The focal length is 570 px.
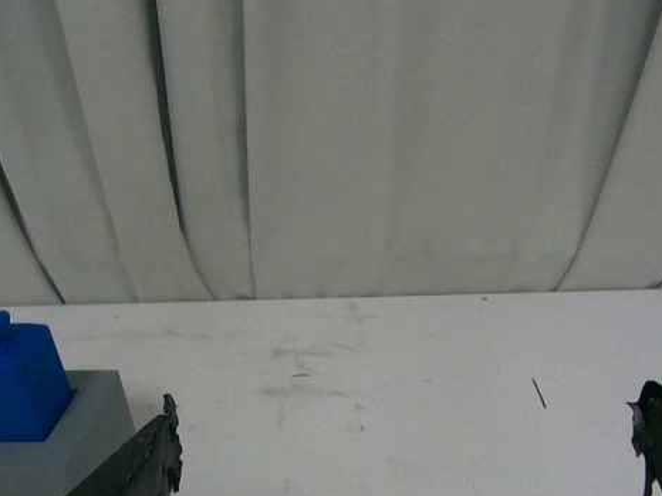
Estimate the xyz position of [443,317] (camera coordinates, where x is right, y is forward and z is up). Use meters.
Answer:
(0.118, 0.585, -0.073)

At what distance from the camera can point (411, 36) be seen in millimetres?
475

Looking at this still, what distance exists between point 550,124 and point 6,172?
49.6 centimetres

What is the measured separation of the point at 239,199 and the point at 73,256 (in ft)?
0.619

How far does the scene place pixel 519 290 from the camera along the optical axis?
2.037ft

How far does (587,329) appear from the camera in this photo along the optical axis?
0.563 meters

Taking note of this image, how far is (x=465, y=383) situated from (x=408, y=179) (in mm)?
195

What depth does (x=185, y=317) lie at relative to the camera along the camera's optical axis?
23.37 inches

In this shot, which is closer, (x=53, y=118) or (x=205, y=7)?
(x=205, y=7)

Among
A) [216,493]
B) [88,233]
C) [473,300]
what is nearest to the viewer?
[216,493]

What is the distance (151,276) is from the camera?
1.949 ft

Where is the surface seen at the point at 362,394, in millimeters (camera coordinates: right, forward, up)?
(28, 484, -128)

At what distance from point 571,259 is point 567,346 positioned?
0.353 feet

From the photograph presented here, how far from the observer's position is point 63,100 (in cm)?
49.5

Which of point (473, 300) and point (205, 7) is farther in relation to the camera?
point (473, 300)

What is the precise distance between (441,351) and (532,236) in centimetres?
15.8

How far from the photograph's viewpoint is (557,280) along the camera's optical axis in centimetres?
61.6

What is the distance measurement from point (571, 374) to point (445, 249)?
17.3 cm

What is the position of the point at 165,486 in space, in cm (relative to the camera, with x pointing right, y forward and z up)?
(-2.8, 9.2, -4.0)

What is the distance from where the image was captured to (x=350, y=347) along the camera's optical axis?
543mm

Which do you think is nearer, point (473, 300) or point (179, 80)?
point (179, 80)

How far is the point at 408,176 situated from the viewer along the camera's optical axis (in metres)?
0.538

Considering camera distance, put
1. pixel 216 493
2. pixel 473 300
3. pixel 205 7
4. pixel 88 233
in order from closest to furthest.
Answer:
pixel 216 493 → pixel 205 7 → pixel 88 233 → pixel 473 300
